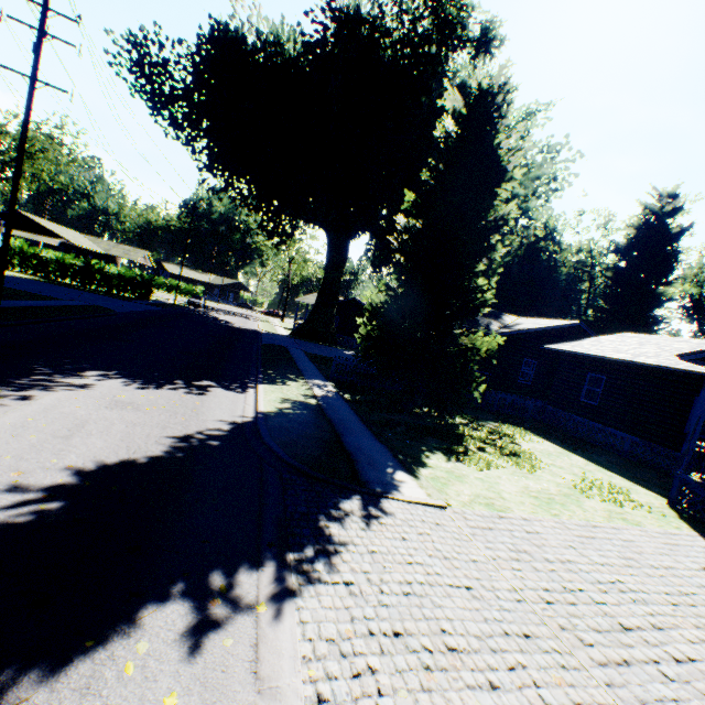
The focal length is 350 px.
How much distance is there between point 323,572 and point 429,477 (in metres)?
4.47

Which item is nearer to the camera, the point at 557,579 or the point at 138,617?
the point at 138,617

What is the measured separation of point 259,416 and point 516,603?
6.64 metres

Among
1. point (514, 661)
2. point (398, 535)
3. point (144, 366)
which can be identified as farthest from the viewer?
point (144, 366)

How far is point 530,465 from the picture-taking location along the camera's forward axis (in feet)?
36.6

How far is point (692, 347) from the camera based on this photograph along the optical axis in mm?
17594

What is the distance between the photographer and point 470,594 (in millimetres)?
4512

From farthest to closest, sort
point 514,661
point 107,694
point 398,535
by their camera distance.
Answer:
point 398,535, point 514,661, point 107,694

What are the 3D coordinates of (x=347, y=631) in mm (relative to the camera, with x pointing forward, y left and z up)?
(3500, 49, -2773)

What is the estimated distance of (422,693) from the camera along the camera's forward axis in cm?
305

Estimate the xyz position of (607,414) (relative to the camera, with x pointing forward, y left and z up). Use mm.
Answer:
(17984, -13011, -3175)

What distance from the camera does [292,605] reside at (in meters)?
3.68

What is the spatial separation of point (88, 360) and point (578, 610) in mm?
13019

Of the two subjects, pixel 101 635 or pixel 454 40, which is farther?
pixel 454 40

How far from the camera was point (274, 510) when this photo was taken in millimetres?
5305

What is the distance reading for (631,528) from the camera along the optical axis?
26.8 ft

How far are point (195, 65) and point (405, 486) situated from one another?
125ft

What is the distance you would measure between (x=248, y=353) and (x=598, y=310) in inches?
1541

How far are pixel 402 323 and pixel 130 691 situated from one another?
12227 millimetres

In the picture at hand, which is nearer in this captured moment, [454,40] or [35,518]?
[35,518]

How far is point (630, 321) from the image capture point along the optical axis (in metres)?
36.8

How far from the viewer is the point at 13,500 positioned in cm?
419

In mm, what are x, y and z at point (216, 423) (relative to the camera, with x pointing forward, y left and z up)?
(8273, 3193, -1668)
